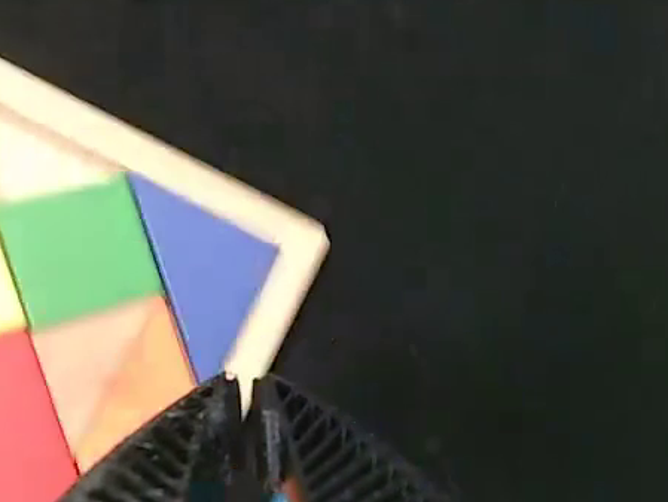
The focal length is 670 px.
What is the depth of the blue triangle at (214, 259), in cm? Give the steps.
True span ≈ 3.1 cm
Edge pixels: (162, 278), (266, 242)
Span in pixels = √((266 - 162)² + (278 - 242)²) = 110 px
Depth = focal length × true span / span in pixels = 670 × 3.1 / 110 = 18.9 cm
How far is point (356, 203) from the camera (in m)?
0.207
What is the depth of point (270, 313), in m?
0.196
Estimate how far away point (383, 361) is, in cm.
20.6
